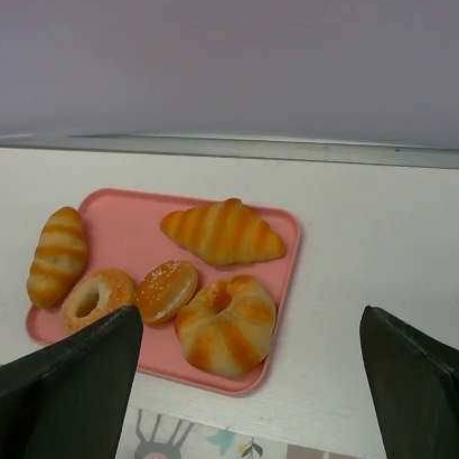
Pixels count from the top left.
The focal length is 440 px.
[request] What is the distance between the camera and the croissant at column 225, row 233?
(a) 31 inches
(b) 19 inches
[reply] (b) 19 inches
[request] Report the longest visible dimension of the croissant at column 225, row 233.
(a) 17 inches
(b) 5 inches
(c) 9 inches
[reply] (b) 5 inches
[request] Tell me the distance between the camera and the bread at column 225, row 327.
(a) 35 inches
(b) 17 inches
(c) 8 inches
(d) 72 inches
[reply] (b) 17 inches
